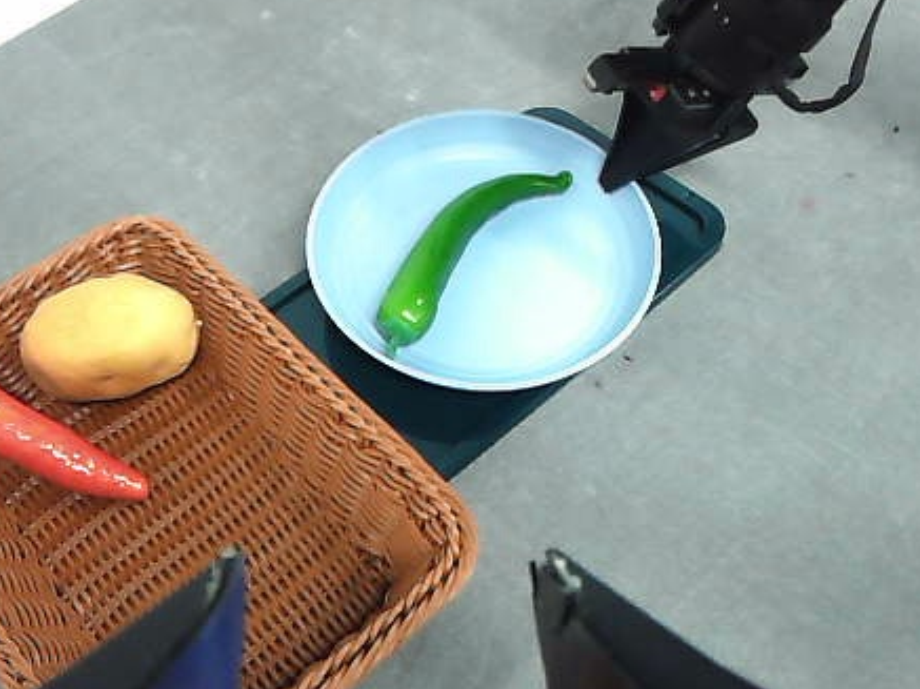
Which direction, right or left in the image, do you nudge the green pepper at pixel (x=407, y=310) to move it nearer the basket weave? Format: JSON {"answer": "left"}
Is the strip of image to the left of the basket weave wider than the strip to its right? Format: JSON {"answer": "no"}
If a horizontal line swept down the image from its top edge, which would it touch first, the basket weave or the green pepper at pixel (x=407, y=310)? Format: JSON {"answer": "the green pepper"}
